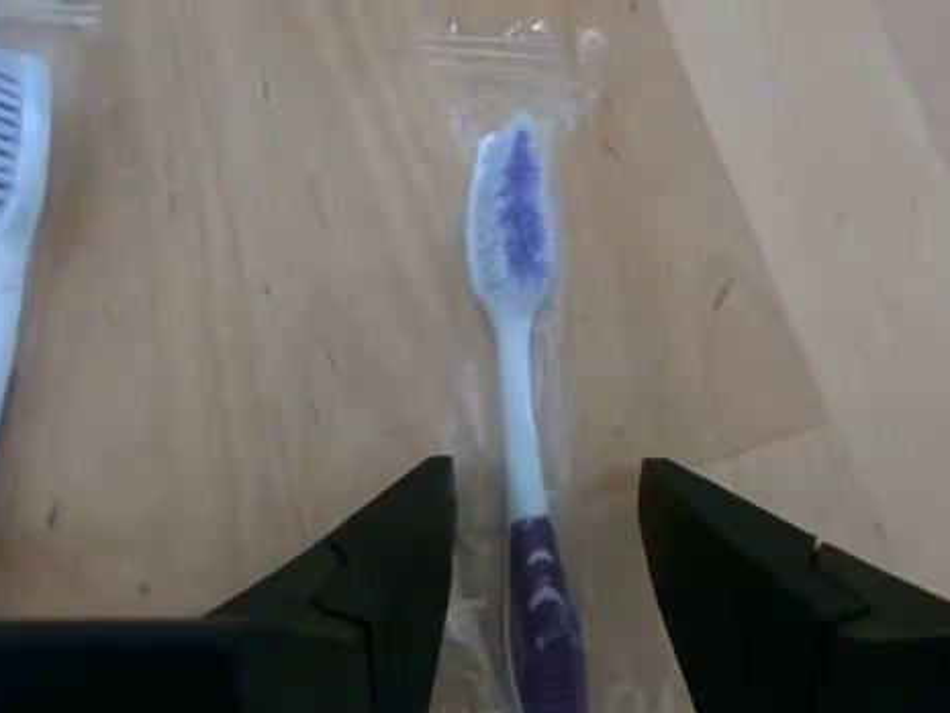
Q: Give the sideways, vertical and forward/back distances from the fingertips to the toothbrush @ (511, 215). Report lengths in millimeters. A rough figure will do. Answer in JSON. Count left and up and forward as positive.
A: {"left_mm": 5, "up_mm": 40, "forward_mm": 23}
